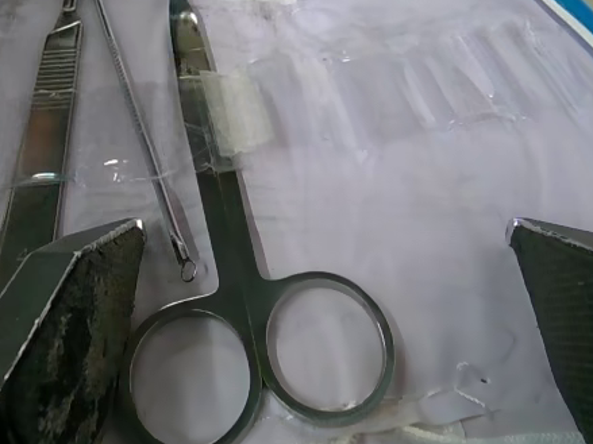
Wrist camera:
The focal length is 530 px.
Does point 88,309 lie beyond 3 cm of the camera?
(1) No
(2) Yes

2

Is the camera more than 9 cm away from the probe at 150,153?
(1) Yes
(2) No

1

Compute the norm of the vector from the probe at 150,153 to the flat handle at 46,157.
(1) 2.2 cm
(2) 4.1 cm

1

Which of point 441,193 and point 62,296 is at the front, depth-wise?
(1) point 62,296
(2) point 441,193

1

